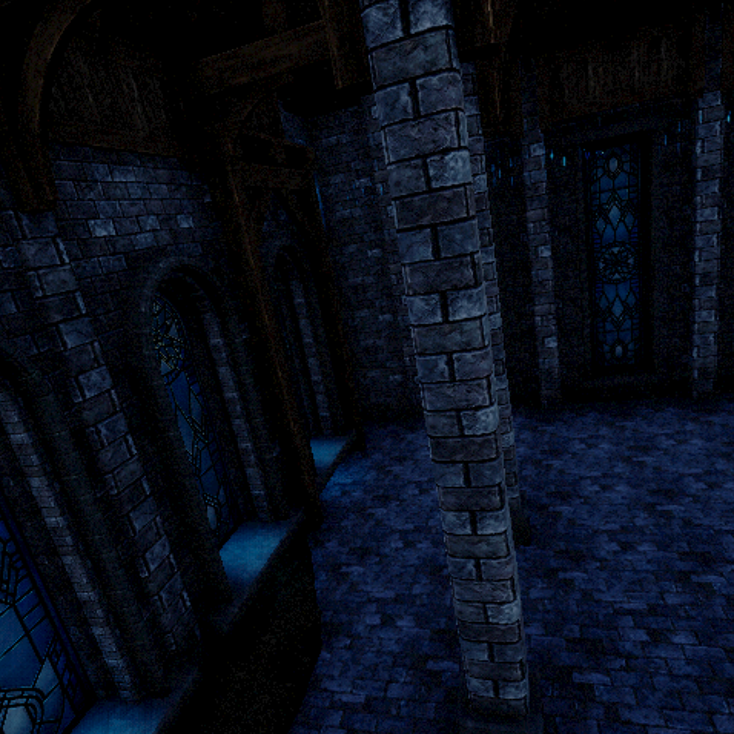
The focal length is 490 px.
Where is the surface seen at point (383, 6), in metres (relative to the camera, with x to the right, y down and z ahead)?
(0.09, -1.99, 2.78)

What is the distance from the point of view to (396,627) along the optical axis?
19.4ft

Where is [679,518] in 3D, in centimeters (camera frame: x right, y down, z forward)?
(443, 215, 689)

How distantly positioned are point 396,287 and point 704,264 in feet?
19.9

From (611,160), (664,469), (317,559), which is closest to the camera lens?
(317,559)

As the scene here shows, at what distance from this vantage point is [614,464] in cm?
852

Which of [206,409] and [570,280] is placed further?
[570,280]

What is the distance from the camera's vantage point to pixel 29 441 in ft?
13.1

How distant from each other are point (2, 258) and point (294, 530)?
5.19 m

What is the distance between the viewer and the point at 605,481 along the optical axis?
8.08 metres

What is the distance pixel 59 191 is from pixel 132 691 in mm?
4826

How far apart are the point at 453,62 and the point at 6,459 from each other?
4533 millimetres

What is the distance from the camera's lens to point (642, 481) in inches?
311

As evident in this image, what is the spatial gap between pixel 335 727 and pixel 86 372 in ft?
13.9

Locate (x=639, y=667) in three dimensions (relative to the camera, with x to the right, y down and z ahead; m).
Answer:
(2.75, 3.04, 4.87)

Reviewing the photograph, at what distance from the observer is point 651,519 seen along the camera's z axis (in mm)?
6966

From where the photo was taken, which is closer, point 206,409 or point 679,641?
point 679,641

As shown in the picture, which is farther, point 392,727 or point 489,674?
point 392,727

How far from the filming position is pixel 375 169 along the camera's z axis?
10.5 m

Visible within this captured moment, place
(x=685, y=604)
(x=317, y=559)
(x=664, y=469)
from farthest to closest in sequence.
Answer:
(x=664, y=469) → (x=317, y=559) → (x=685, y=604)

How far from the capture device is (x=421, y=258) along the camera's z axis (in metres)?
3.14

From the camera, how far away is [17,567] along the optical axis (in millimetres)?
4236

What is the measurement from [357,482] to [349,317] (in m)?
4.12
